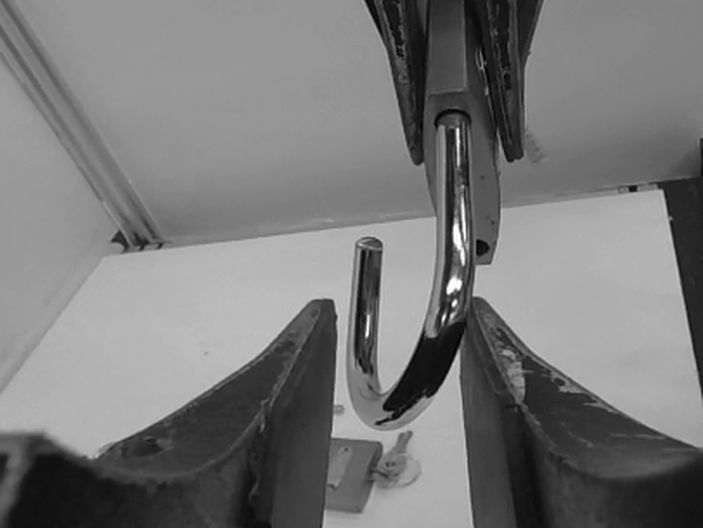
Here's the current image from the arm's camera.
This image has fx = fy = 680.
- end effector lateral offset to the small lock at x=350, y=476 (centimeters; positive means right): -3.9
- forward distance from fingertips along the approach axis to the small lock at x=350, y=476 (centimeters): 9.5
